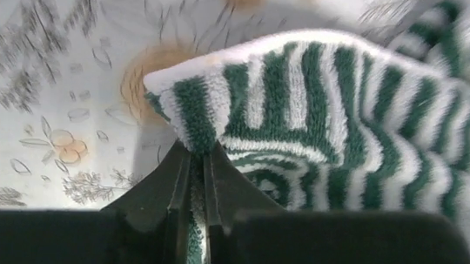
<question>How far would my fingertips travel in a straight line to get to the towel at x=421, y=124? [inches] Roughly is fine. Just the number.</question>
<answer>5</answer>
